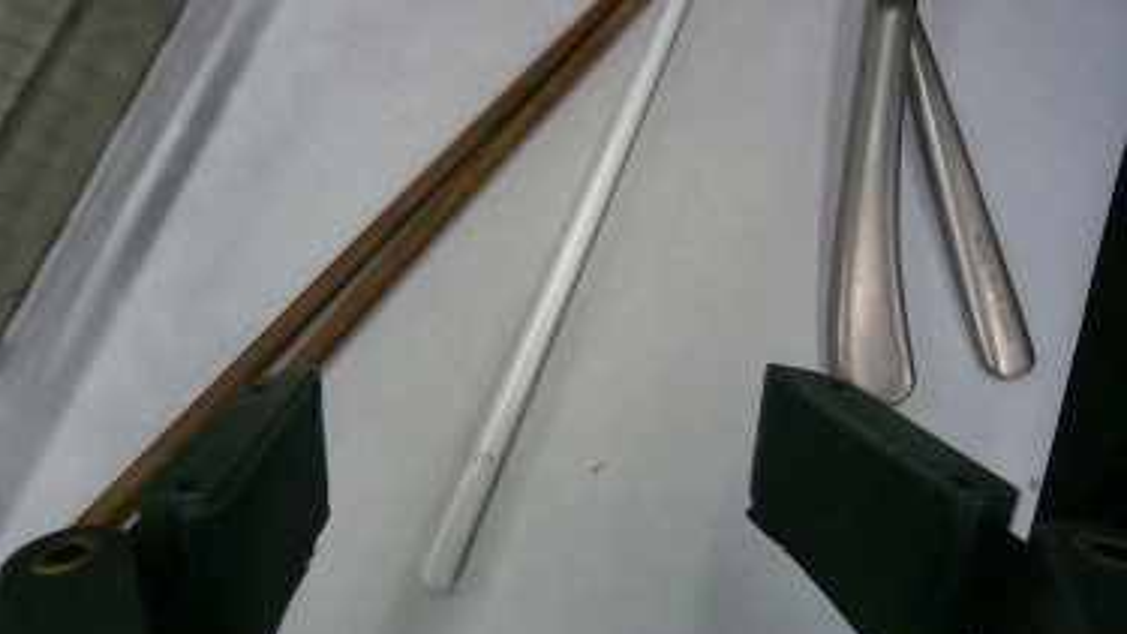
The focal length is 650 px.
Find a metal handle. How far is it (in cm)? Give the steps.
Location: (984, 277)
Edge pixels: (910, 56), (1012, 373)
Apparent span = √((1012 - 910)² + (373 - 56)²) = 333 px
Real span ≈ 9.0 cm
Distance from the camera = focal length · real span / apparent span = 650 · 9.0 / 333 = 17.6 cm
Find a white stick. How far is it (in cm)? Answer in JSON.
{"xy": [461, 521], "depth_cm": 16.1}
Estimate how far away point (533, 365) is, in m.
0.168
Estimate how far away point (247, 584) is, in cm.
7.2
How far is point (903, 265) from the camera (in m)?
0.173
